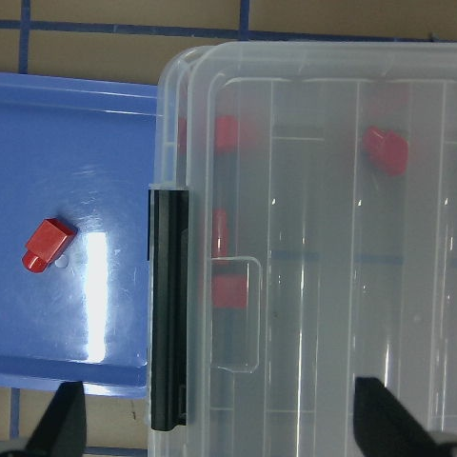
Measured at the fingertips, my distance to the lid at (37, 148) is 390 mm.
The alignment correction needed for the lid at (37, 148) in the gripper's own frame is 172 mm left and 110 mm up.
